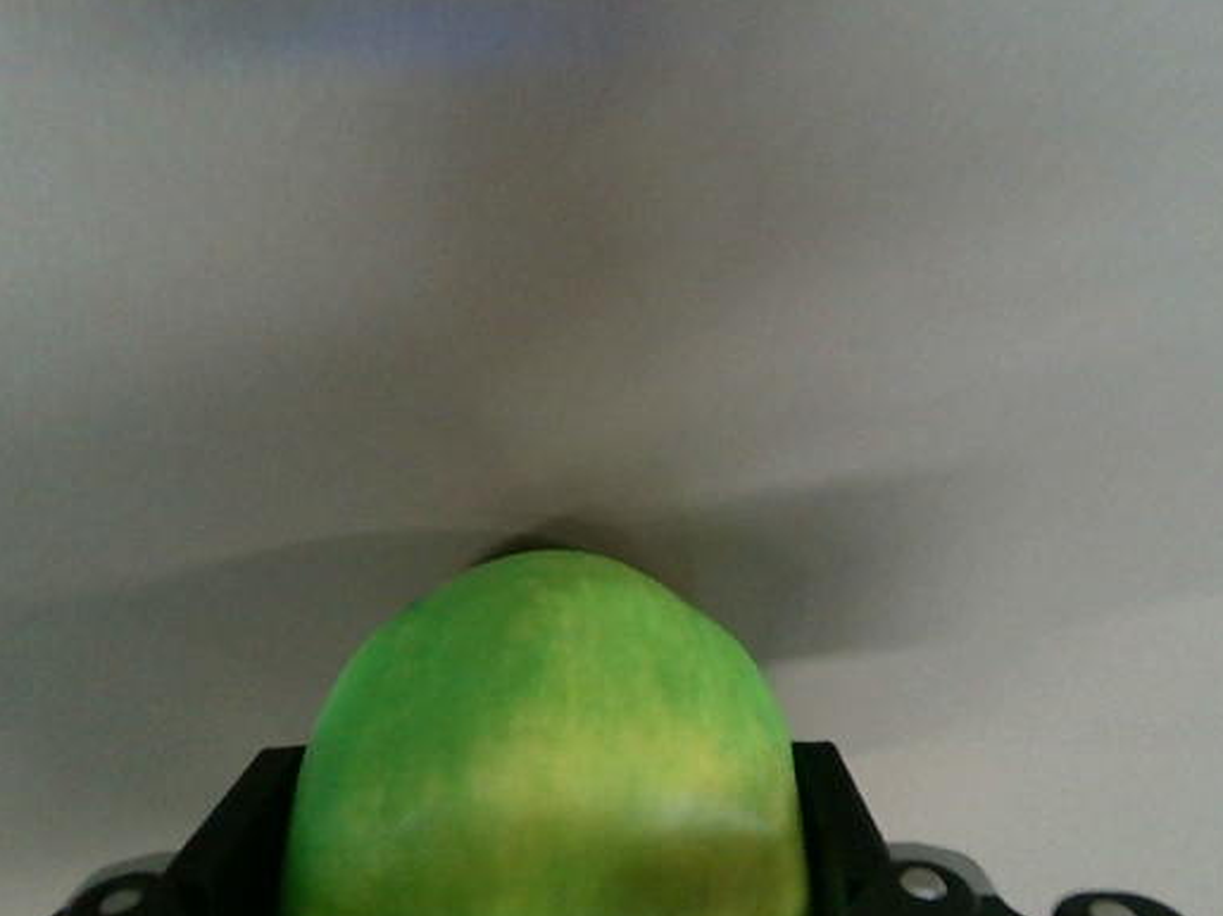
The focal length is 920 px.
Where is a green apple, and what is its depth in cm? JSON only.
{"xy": [548, 800], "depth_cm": 11.1}
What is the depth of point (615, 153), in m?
0.124
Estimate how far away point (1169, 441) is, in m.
0.153
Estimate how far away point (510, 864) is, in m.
0.108
